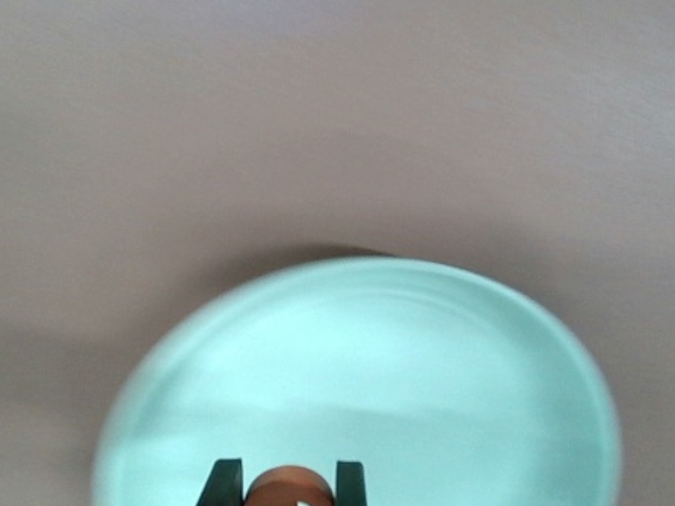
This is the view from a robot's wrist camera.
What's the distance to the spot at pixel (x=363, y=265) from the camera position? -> 200 mm from the camera.
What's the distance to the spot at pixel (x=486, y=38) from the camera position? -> 208 mm from the camera.
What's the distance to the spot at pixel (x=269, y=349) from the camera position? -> 217 mm from the camera.
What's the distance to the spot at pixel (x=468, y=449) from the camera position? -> 241 mm from the camera.
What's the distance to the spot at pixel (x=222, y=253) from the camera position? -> 216 mm from the camera.
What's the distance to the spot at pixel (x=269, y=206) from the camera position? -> 214 mm from the camera.
